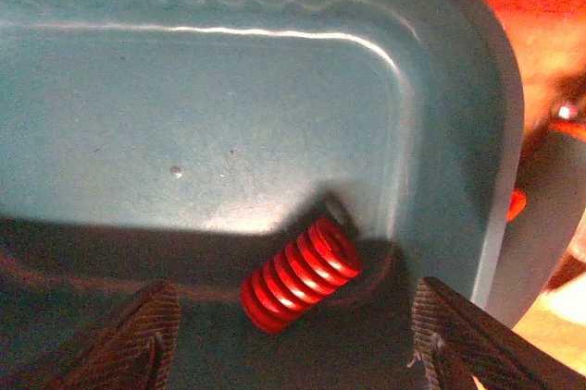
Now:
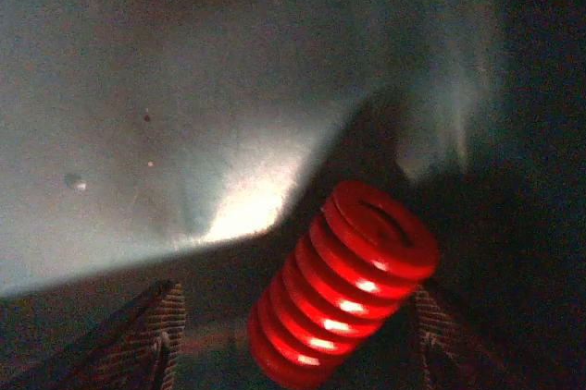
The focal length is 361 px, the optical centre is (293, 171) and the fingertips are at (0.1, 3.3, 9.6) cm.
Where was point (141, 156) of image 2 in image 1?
[219, 170]
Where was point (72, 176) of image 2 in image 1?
[176, 168]
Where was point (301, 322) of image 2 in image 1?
[280, 287]
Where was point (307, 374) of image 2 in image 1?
[274, 321]
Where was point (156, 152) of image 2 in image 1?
[228, 171]
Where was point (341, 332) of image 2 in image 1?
[302, 298]
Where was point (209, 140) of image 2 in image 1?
[259, 174]
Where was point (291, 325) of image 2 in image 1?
[273, 289]
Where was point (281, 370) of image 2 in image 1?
[260, 316]
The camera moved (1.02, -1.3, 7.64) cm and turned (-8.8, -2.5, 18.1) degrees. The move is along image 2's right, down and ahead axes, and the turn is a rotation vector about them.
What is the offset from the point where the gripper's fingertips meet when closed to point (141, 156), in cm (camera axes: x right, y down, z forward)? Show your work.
Match in image 1: (219, 170)
Lens distortion: small
With the camera's turn undone = (219, 170) rotated by (8.8, 2.5, -18.1) degrees = (229, 136)
Shift in x = 229 - 141 = 88 px
Pixels from centre = 229 - 293 = -64 px
Depth = (focal length * move right - pixels from centre * move ahead) / shift = (361 * 1.02 - (-64) * 7.64) / 88 = (368.22 - (-488.96)) / 88 = 857.18 / 88 = 9.7 cm
Right of the camera = (x - centre x) * depth / focal length = (141 - 293) * 9.7 / 361 = -4.1 cm
Down from the camera = (y - centre y) * depth / focal length = (156 - 171) * 9.7 / 361 = -0.4 cm
Offset = (right, down, depth) - fingertips = (-4.1, -0.4, 9.7) - (0.1, 3.3, 9.6) = (-4.2, -3.7, 0.1) cm
Is that point where the fingertips would close? no
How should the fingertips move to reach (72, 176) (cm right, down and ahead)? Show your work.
Match in image 1: (176, 168)
Lens distortion: small
With the camera's turn undone = (176, 168) rotated by (8.8, 2.5, -18.1) degrees = (189, 147)
Shift in x = 189 - 72 = 117 px
Pixels from centre = 189 - 293 = -104 px
Depth = (focal length * move right - pixels from centre * move ahead) / shift = (361 * 1.02 - (-104) * 7.64) / 117 = (368.22 - (-794.56)) / 117 = 1162.78 / 117 = 9.9 cm
Right of the camera = (x - centre x) * depth / focal length = (72 - 293) * 9.9 / 361 = -6.1 cm
Down from the camera = (y - centre y) * depth / focal length = (176 - 171) * 9.9 / 361 = 0.1 cm
Offset = (right, down, depth) - fingertips = (-6.1, 0.1, 9.9) - (0.1, 3.3, 9.6) = (-6.2, -3.2, 0.3) cm
Is that point where the fingertips would close? no
